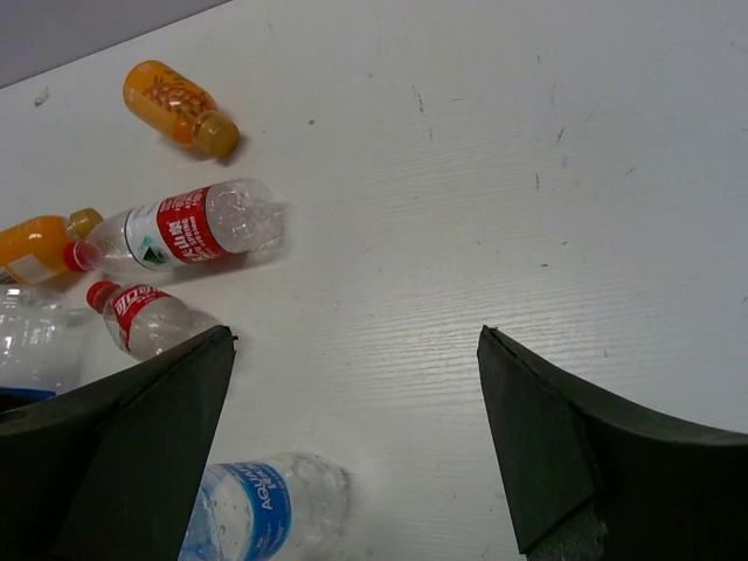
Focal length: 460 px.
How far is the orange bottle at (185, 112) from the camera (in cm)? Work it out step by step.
Physical size ~ 12.8 cm
Edges: (127, 75), (235, 145)
Size in pixels = sqrt((235 - 127)**2 + (145 - 75)**2) = 129 px
Distance from the camera = focal length * physical size / size in pixels = 460 * 12.8 / 129 = 45.6 cm
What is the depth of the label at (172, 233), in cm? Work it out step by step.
Physical size ~ 5.9 cm
Edges: (164, 200), (181, 264)
Size in pixels = sqrt((181 - 164)**2 + (264 - 200)**2) = 66 px
Distance from the camera = focal length * physical size / size in pixels = 460 * 5.9 / 66 = 41.1 cm
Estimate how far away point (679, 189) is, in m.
0.315
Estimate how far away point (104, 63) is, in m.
0.621
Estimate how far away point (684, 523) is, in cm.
5.5
